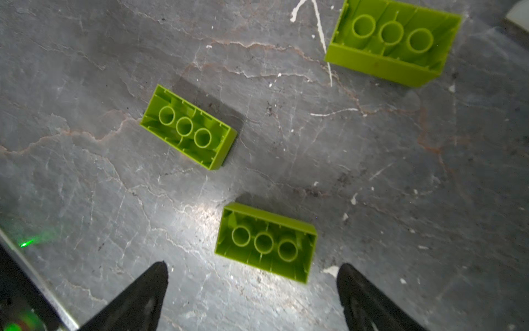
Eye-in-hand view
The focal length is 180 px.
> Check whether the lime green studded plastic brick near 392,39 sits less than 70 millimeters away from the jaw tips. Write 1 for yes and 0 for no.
0
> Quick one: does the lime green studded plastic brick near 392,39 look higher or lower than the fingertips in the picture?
higher
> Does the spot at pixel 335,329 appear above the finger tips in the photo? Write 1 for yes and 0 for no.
0
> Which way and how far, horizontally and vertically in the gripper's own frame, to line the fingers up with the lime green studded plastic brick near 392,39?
right by 86 millimeters, up by 101 millimeters
